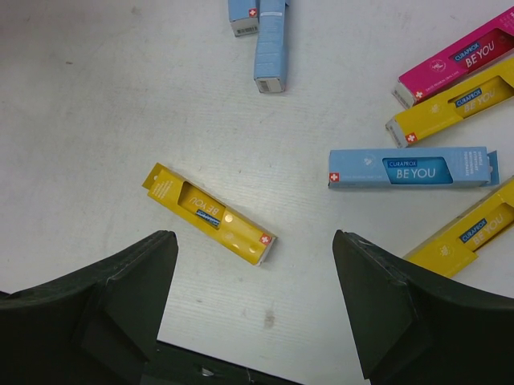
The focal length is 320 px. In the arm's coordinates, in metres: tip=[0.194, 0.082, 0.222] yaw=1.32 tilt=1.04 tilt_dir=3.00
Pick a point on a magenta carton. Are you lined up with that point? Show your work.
Magenta carton: pixel (491, 40)
Going straight down, the gripper lands at: (286, 237)
Offset right in the image ≈ 0.229 m
Offset up in the image ≈ 0.211 m
Image right, in the arm's axes = (cos(yaw), sin(yaw)) = (cos(1.32), sin(1.32)) = (0.248, 0.969)
Image up, in the arm's axes = (-sin(yaw), cos(yaw)) = (-0.969, 0.248)
Move = offset right × image right + offset up × image up = 0.229 × (0.248, 0.969) + 0.211 × (-0.969, 0.248) = (-0.148, 0.274) m
Target = tip + move = (0.194, 0.082) + (-0.148, 0.274) = (0.046, 0.356) m
Distance to move = √((-0.148)² + 0.274²) = 0.311 m
Lined up (within 0.02 m)? 0.311 ≥ 0.02, so no
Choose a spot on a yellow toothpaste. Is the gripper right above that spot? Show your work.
Yellow toothpaste: pixel (491, 87)
Going straight down, the gripper lands at: (286, 237)
Offset right in the image ≈ 0.223 m
Offset up in the image ≈ 0.156 m
Image right, in the arm's axes = (cos(yaw), sin(yaw)) = (cos(1.32), sin(1.32)) = (0.248, 0.969)
Image up, in the arm's axes = (-sin(yaw), cos(yaw)) = (-0.969, 0.248)
Move = offset right × image right + offset up × image up = 0.223 × (0.248, 0.969) + 0.156 × (-0.969, 0.248) = (-0.096, 0.255) m
Target = tip + move = (0.194, 0.082) + (-0.096, 0.255) = (0.098, 0.337) m
Distance to move = √((-0.096)² + 0.255²) = 0.272 m
Lined up (within 0.02 m)? 0.272 ≥ 0.02, so no
